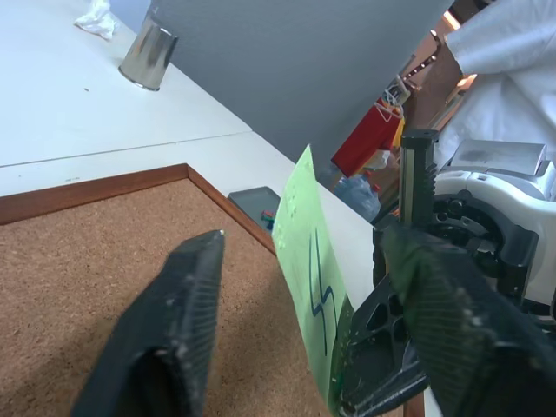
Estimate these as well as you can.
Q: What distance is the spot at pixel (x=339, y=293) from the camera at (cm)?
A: 13.1
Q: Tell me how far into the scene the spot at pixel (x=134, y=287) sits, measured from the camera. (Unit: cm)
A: 18.9
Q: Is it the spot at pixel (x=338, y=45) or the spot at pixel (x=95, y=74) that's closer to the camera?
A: spot at pixel (x=95, y=74)
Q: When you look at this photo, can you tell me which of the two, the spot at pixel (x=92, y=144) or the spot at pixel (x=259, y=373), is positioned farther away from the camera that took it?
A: spot at pixel (x=92, y=144)
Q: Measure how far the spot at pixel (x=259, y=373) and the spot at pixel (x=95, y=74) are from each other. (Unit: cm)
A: 40.1
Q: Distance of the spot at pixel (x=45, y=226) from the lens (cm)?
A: 18.6
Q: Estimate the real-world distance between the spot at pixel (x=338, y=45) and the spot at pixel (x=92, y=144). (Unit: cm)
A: 76.2
